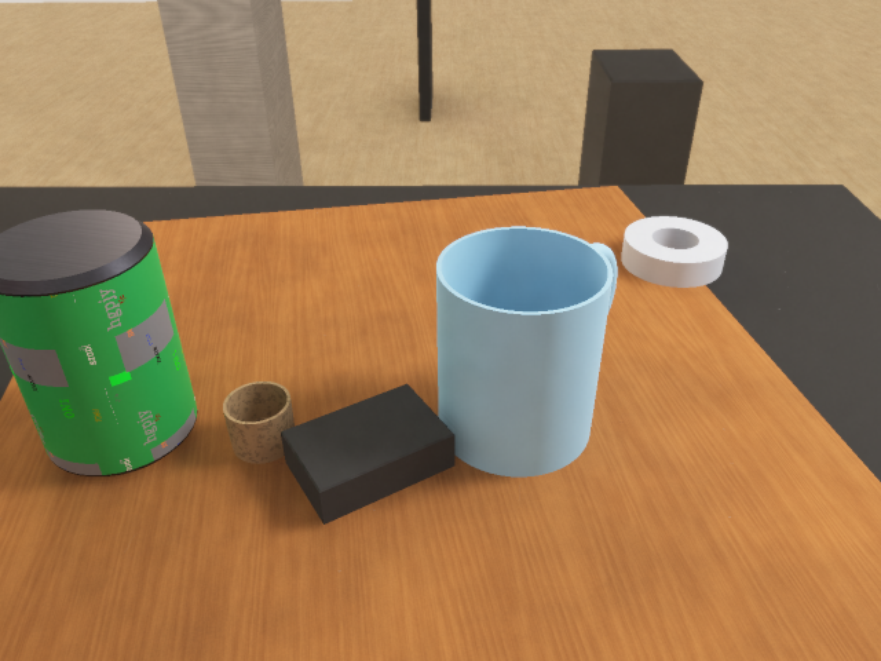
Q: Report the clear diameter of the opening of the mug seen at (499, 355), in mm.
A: 75 mm
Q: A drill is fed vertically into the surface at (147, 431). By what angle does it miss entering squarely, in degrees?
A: 90°
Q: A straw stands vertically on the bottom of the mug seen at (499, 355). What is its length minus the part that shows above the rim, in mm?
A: 86 mm
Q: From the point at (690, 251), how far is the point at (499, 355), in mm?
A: 242 mm
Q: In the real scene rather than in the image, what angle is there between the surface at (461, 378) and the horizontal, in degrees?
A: 90°
